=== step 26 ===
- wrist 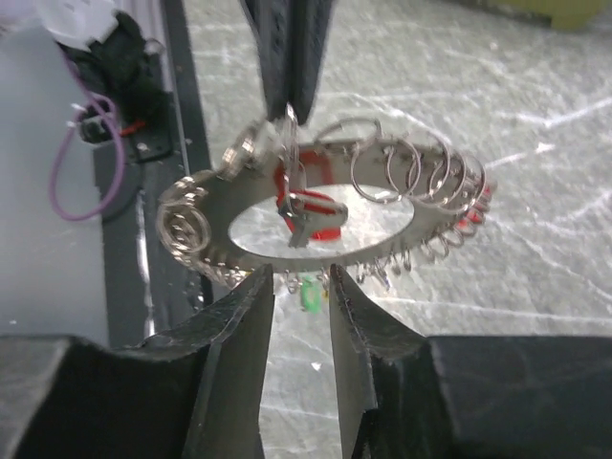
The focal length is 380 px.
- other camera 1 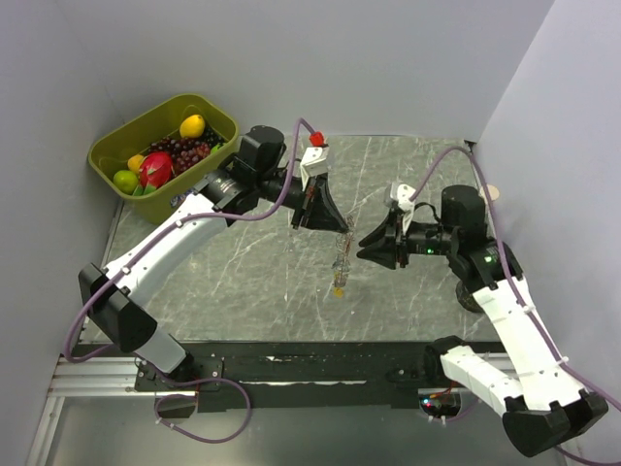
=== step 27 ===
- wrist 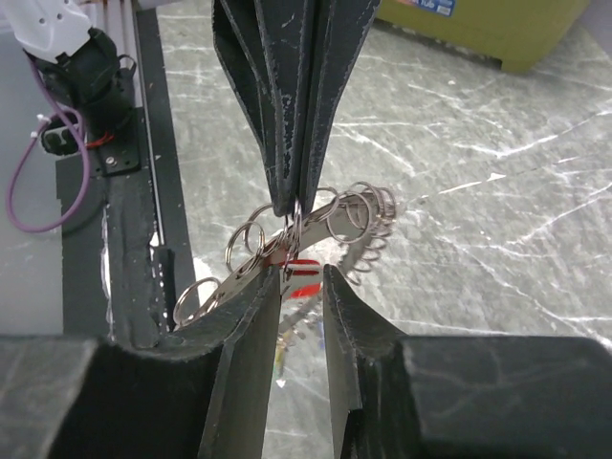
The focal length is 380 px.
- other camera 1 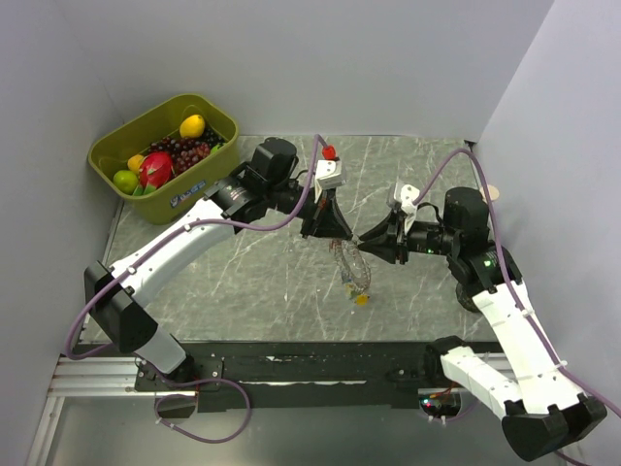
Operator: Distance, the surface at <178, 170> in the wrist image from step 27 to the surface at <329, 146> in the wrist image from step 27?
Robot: It's about 21.5 centimetres.
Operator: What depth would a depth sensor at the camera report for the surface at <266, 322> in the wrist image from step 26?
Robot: The depth is 12.3 centimetres.
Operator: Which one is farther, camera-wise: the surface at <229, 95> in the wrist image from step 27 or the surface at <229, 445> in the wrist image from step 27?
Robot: The surface at <229, 95> in the wrist image from step 27, it's more distant.
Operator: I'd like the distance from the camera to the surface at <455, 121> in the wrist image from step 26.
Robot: 49.5 centimetres from the camera.
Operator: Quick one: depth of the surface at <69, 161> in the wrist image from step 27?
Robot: It's 52.4 centimetres away.
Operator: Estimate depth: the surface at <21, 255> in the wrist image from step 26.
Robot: Depth: 48.6 centimetres.
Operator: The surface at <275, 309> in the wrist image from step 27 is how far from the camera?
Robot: Depth: 15.0 centimetres.
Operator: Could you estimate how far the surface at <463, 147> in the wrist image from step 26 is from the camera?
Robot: About 48.0 centimetres from the camera.
